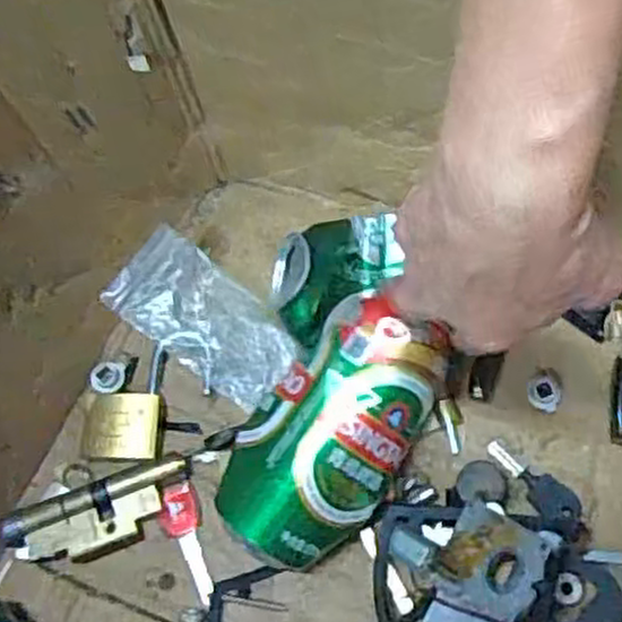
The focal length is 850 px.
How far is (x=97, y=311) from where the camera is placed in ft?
1.885

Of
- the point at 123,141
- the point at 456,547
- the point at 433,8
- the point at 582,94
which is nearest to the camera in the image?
the point at 582,94

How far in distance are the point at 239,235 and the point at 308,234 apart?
0.244 feet

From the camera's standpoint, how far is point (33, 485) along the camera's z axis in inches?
21.60

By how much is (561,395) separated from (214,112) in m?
0.281

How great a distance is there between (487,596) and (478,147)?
262mm

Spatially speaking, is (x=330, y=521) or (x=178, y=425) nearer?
(x=330, y=521)

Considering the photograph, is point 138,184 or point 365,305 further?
point 138,184

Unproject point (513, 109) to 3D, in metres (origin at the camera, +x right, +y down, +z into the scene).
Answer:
(0.066, -0.066, 0.274)

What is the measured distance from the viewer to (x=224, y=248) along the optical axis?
59.3 cm

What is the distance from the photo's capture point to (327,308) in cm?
53.3

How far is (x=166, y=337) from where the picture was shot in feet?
1.828

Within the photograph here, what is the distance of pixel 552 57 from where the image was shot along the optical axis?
262 millimetres

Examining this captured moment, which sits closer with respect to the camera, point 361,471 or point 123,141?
point 361,471

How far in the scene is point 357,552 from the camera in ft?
1.691

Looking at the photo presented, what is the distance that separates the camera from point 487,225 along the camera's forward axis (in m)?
0.302

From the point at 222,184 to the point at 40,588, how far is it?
29.3cm

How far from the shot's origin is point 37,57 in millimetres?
432

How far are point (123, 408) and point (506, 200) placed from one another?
0.335 metres

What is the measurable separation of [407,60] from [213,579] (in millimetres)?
321

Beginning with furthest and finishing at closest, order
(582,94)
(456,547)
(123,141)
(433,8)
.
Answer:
(123,141) → (456,547) → (433,8) → (582,94)

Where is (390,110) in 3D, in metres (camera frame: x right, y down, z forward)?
(0.048, -0.121, 0.510)

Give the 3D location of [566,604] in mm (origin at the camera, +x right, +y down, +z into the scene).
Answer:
(144, 165, 476)
